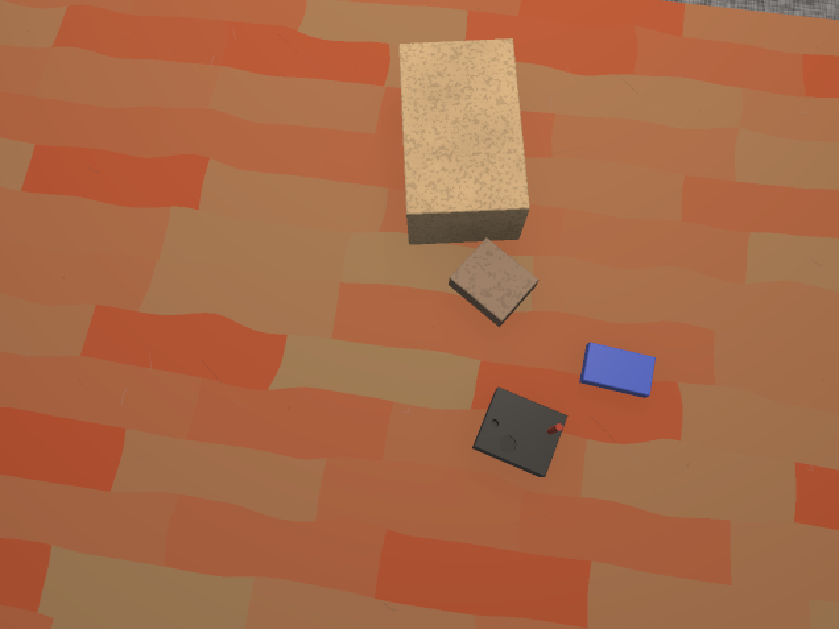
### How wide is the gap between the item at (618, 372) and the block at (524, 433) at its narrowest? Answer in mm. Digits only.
37

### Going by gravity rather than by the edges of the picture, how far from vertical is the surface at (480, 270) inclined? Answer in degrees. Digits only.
90

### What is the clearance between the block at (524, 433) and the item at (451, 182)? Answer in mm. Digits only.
145

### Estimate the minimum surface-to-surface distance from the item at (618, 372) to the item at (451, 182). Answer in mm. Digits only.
120

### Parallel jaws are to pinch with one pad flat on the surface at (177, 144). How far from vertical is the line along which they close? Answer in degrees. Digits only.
0

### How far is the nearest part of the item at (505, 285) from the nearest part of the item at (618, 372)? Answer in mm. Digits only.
71

